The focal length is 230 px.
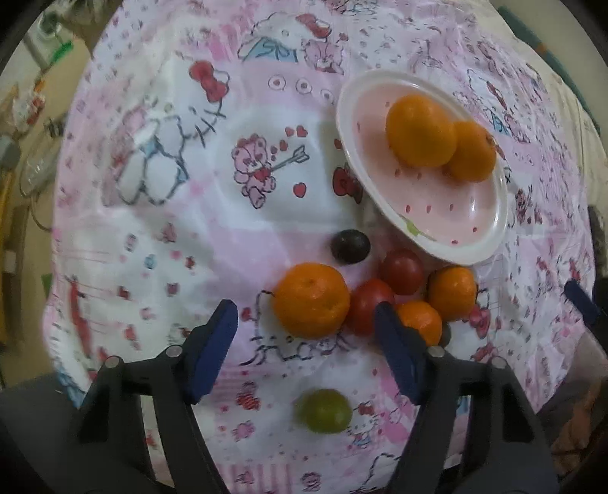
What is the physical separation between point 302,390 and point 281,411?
20 millimetres

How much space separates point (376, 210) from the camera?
0.162 metres

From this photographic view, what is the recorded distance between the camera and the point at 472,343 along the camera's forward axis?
0.516 feet

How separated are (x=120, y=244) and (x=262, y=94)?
0.485ft

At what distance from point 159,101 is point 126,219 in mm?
89

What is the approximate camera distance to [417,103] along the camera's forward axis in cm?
13.9

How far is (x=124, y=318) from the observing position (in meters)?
0.105

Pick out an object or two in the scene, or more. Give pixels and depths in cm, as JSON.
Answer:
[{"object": "red tomato", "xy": [368, 304], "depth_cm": 13.5}, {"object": "big mandarin", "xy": [312, 300], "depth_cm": 11.8}]

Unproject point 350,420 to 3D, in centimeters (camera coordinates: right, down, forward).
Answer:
(2.9, 11.3, 11.7)

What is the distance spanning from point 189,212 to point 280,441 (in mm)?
158

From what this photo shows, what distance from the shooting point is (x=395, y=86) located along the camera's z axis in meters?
0.180

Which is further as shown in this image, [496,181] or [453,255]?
[496,181]

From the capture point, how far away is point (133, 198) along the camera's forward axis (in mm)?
113

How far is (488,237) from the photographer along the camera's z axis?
0.165m

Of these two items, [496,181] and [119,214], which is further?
[496,181]

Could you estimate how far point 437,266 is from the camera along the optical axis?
0.525 ft

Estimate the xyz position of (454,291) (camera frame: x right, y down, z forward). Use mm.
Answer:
(104, 33, 136)

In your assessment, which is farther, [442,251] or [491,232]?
[491,232]
